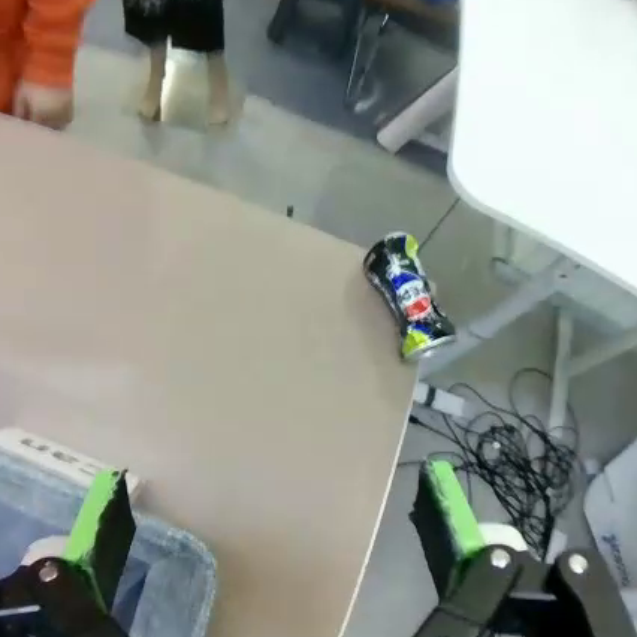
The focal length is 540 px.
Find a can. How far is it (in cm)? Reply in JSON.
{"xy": [394, 271], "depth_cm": 47.3}
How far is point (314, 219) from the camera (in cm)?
165.2
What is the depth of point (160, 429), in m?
0.419
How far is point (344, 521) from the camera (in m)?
0.419
